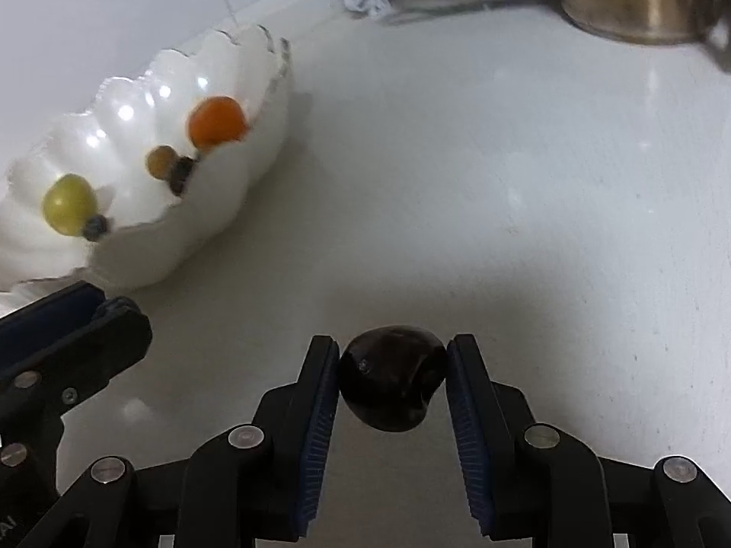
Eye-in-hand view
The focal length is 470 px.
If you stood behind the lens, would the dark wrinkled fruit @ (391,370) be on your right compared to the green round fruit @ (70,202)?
Yes.
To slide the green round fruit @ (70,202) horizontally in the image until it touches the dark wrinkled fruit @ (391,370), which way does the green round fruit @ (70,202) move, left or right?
Right.
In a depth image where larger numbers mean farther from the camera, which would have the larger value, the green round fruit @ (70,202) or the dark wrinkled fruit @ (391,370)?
The green round fruit.
